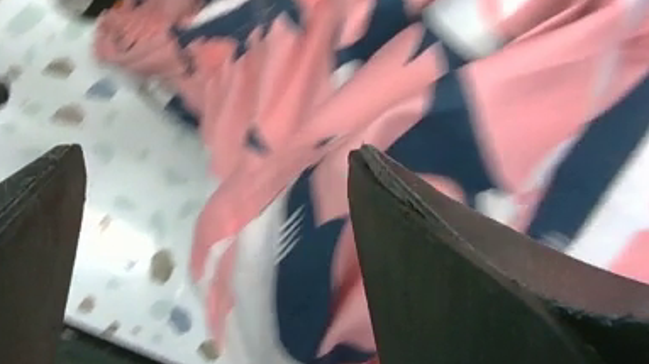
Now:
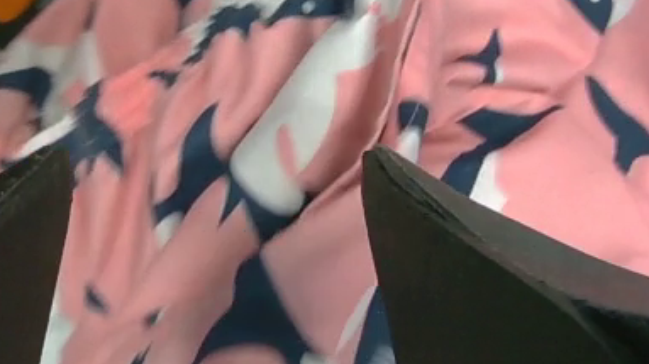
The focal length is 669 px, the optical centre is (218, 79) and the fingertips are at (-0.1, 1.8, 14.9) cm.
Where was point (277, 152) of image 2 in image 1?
out of view
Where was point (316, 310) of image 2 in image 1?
[500, 147]
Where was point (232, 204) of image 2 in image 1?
[424, 46]
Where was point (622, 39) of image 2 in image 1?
out of view
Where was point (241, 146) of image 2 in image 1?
out of view
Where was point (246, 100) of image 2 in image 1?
out of view
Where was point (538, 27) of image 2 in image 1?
out of view
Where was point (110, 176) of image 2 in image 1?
[287, 37]
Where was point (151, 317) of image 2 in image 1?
[322, 142]
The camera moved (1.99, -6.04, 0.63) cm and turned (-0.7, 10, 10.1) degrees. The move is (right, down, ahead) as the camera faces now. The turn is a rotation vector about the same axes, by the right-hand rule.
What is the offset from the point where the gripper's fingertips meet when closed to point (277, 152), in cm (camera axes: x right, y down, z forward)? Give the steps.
Match in image 1: out of view, so can't triangulate
Depth by eye ≈ 20.9 cm
Right of the camera = (x − centre x) × depth ÷ focal length = (277 − 218) × 20.9 ÷ 669 = 1.8 cm
Down from the camera = (y − centre y) × depth ÷ focal length = (152 − 79) × 20.9 ÷ 669 = 2.3 cm
From the fingertips = (right, down, depth) − fingertips = (1.8, 2.3, 20.9) − (-0.1, 1.8, 14.9) = (1.9, 0.5, 6.0) cm
Between the fingers? no
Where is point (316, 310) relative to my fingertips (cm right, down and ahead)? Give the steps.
Match in image 1: (500, 147)
Lens distortion: small
With the camera's turn undone = (500, 147) rotated by (0.7, -10, -10.1) degrees = (377, 97)
Shift in y = 97 − 310 = -213 px
Pixels from centre = 97 − 79 = 18 px
Depth = (focal length × move down − pixels from centre × move ahead) ÷ shift = (669 × (-6.04) − 18 × 0.63) ÷ (-213) = (-4040.76 − 11.34) ÷ (-213) = -4052.1 ÷ (-213) = 19.0 cm
Right of the camera = (x − centre x) × depth ÷ focal length = (316 − 218) × 19.0 ÷ 669 = 2.8 cm
Down from the camera = (y − centre y) × depth ÷ focal length = (310 − 79) × 19.0 ÷ 669 = 6.6 cm
From the fingertips = (right, down, depth) − fingertips = (2.8, 6.6, 19.0) − (-0.1, 1.8, 14.9) = (2.9, 4.8, 4.1) cm
Between the fingers? no
